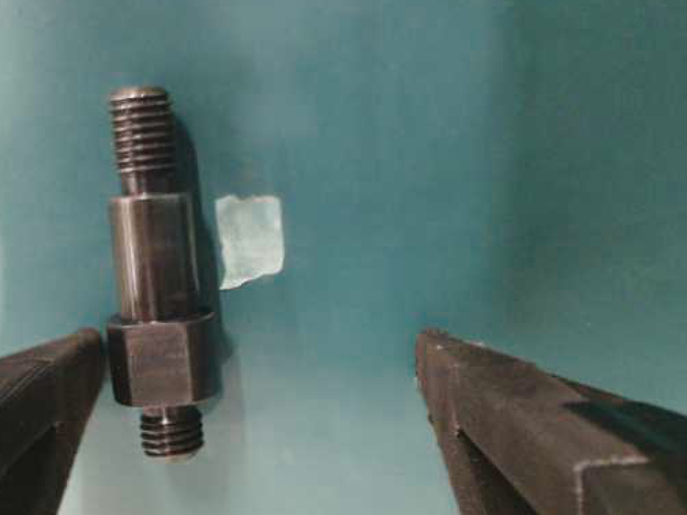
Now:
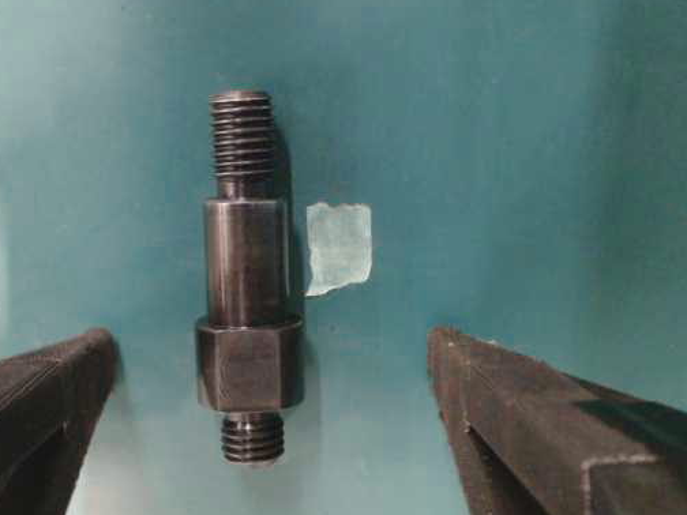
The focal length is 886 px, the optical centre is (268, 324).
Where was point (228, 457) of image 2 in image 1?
[147, 452]
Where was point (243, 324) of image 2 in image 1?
[152, 319]
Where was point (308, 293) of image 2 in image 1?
[223, 286]
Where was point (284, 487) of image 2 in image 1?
[209, 479]
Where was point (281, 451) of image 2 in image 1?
[201, 444]
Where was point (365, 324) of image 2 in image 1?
[280, 315]
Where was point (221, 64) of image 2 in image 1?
[121, 62]
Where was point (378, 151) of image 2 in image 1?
[282, 143]
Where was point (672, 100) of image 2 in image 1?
[570, 81]
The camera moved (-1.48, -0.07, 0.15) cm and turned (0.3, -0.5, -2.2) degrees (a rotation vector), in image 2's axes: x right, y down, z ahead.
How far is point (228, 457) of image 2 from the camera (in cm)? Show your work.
In image 1: (147, 452)
Lens distortion: small
Corrected for the turn = (147, 452) rotated by (-0.3, 0.5, 2.2) degrees = (150, 452)
Disparity in x = 150 − 228 = -78 px
Pixels from centre = 150 − 268 = -118 px
Depth = (focal length × move right − pixels from centre × move ahead) ÷ disparity = (886 × (-1.48) − (-118) × 0.15) ÷ (-78) = (-1311.28 − (-17.7)) ÷ (-78) = -1293.58 ÷ (-78) = 16.6 cm
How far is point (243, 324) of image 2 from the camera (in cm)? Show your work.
In image 1: (152, 319)
Lens distortion: small
Corrected for the turn = (152, 319) rotated by (-0.3, 0.5, 2.2) degrees = (160, 319)
Disparity in x = 160 − 243 = -83 px
Pixels from centre = 160 − 268 = -108 px
Depth = (focal length × move right − pixels from centre × move ahead) ÷ disparity = (886 × (-1.48) − (-108) × 0.15) ÷ (-83) = (-1311.28 − (-16.2)) ÷ (-83) = -1295.08 ÷ (-83) = 15.6 cm
